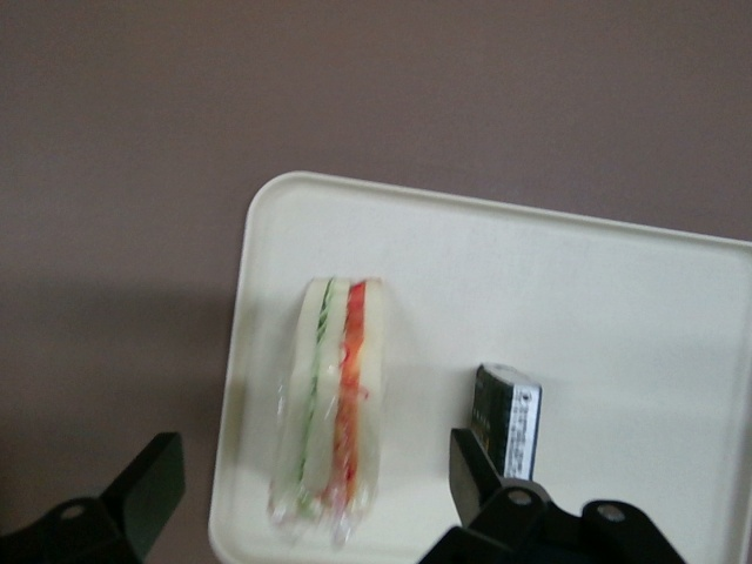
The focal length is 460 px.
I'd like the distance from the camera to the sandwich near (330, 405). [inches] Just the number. 9.2
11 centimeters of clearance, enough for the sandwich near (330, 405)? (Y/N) Y.
